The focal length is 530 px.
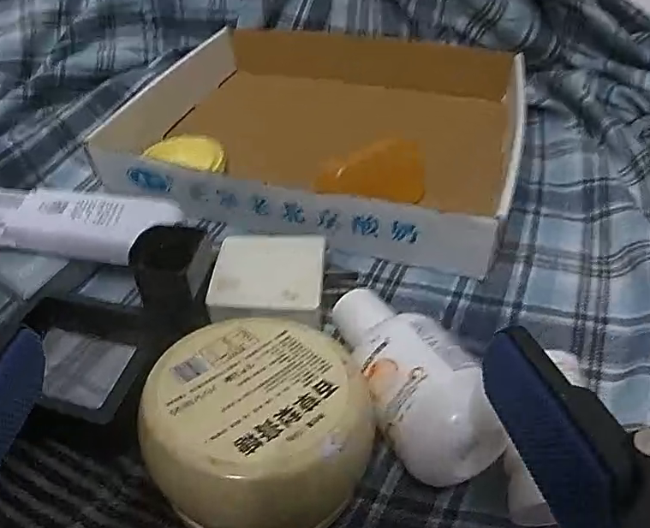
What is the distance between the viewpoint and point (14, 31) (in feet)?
1.31

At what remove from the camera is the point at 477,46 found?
37.8 centimetres

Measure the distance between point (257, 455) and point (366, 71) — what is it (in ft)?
1.07

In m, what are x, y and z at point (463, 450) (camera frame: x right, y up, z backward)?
(0.043, -0.058, -0.151)

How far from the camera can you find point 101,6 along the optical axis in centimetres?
42.1

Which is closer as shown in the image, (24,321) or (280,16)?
(24,321)

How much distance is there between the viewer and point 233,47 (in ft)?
1.35

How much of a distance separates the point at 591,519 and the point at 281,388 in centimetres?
9.5

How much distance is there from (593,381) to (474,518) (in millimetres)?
80

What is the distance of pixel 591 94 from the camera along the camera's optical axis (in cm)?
33.6

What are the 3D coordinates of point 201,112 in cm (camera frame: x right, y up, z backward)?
(-9.3, 11.4, -38.0)

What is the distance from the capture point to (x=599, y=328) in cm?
22.2

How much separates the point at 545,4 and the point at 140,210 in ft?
1.08

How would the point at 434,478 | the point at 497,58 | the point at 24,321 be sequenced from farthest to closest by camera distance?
the point at 497,58
the point at 24,321
the point at 434,478

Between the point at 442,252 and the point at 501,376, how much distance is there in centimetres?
14.5

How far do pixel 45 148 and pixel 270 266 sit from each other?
0.688 ft

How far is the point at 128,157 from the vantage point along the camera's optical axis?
0.28m

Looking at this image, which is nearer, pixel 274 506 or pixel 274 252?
pixel 274 506

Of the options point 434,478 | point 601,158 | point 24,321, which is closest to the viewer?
point 434,478

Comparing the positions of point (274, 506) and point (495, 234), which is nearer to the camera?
point (274, 506)

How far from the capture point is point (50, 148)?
0.33 m

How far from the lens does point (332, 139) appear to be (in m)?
0.34

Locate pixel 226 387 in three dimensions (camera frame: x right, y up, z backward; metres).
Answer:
(-0.027, -0.036, -0.148)
